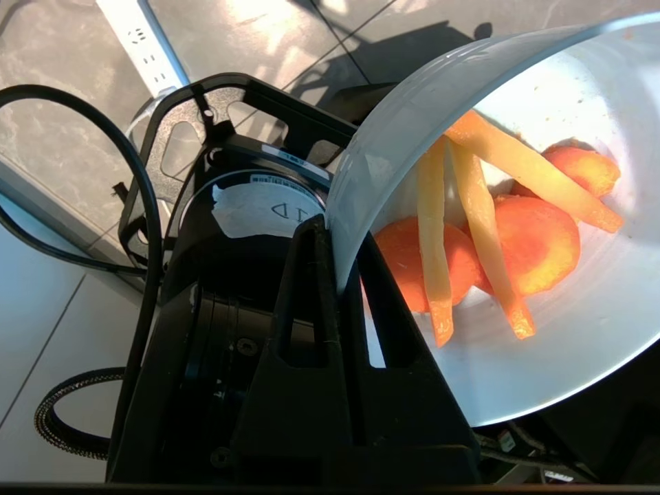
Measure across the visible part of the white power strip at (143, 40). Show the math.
True size ≈ 6.3 cm
Edge pixels: (126, 51), (161, 30)
Size in pixels = √((161 − 126)² + (51 − 30)²) = 41 px
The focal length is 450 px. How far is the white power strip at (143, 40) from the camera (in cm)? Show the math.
Distance = focal length × true size ÷ size in pixels = 450 × 6.3 ÷ 41 = 69.1 cm
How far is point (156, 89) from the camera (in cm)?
71.3
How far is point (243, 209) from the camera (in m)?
0.208
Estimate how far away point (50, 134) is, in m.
0.811
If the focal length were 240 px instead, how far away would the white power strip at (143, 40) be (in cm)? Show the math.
Distance = focal length × true size ÷ size in pixels = 240 × 6.3 ÷ 41 = 36.9 cm
